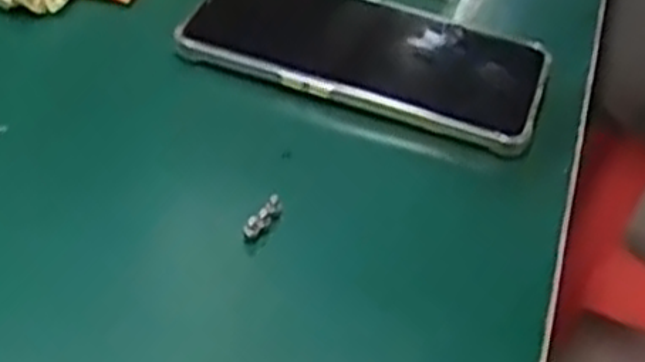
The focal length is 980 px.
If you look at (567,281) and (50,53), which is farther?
(567,281)

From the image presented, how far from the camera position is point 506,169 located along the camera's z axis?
0.433 metres

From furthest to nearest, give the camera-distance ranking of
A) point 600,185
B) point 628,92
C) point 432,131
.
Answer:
1. point 600,185
2. point 628,92
3. point 432,131

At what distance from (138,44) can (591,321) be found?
0.928m

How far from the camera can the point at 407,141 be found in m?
0.439

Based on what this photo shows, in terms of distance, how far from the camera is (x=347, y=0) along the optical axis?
0.498 metres

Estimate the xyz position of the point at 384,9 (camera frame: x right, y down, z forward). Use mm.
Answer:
(31, -86, 492)

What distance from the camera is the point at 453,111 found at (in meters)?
0.433

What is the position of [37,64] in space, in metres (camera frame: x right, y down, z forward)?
(-0.138, -0.056, 0.472)

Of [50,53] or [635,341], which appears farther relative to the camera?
[635,341]

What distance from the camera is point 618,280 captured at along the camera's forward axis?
121.4 centimetres

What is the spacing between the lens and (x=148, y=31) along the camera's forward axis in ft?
1.528

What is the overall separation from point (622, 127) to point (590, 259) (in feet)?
0.678

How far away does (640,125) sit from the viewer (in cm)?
106.4

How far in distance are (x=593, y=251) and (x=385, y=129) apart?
82.5 cm

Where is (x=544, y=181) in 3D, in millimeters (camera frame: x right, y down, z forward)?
(99, 0, 434)

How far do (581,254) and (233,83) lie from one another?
84.6cm

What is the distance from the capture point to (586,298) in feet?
4.044

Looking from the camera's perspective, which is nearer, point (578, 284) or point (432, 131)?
point (432, 131)

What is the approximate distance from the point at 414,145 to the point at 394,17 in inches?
3.23

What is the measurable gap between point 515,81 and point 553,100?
0.020 m

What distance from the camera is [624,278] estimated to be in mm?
1212

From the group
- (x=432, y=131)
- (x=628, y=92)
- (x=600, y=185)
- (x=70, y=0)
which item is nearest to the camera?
(x=432, y=131)
